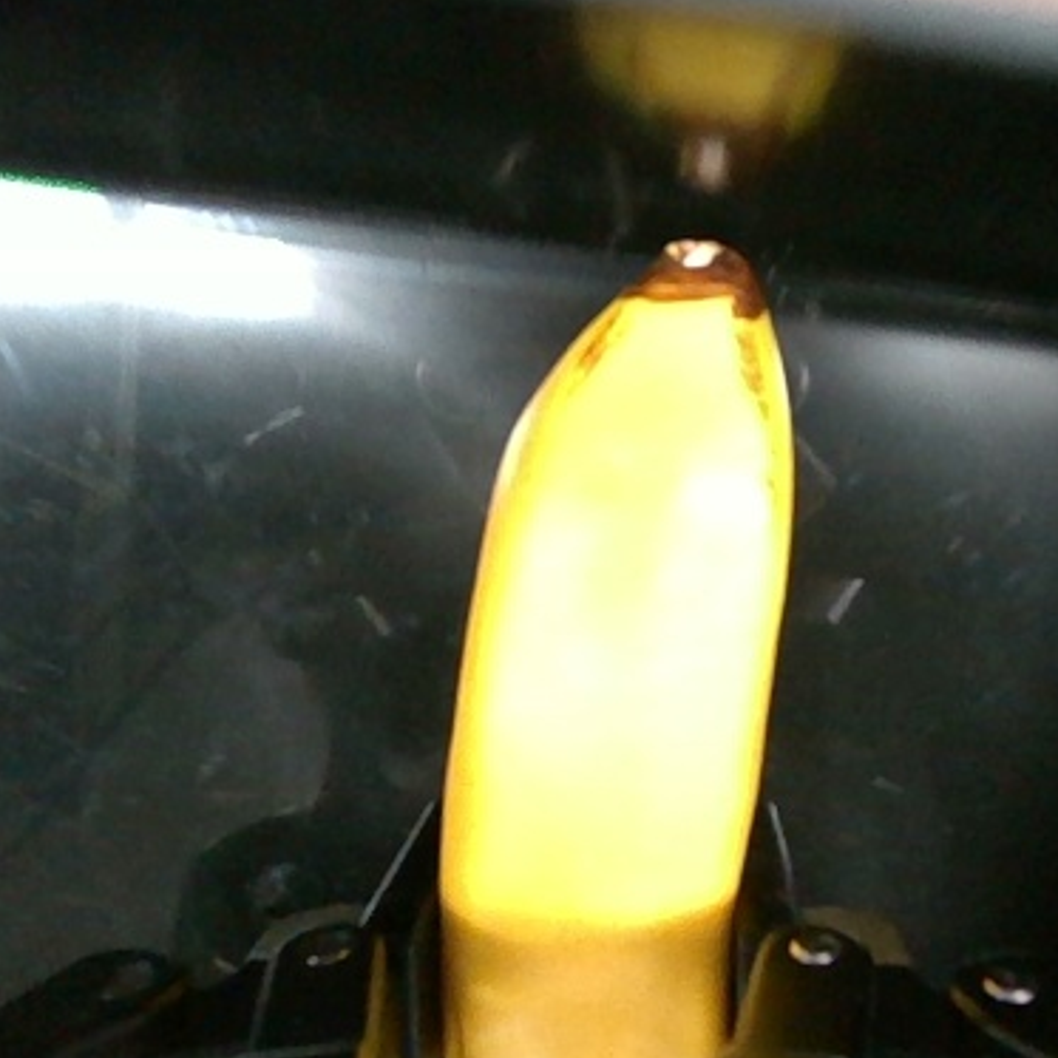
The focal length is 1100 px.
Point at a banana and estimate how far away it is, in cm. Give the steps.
Location: (636, 546)
Edge pixels: (462, 682), (765, 723)
Span in the image = √((765 − 462)² + (723 − 682)²) = 306 px
Physical span ≈ 3.6 cm
Depth = focal length × physical span ÷ span in the image = 1100 × 3.6 ÷ 306 = 12.9 cm
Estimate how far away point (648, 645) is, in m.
0.12
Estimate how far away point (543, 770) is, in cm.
12.5
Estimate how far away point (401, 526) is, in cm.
17.1
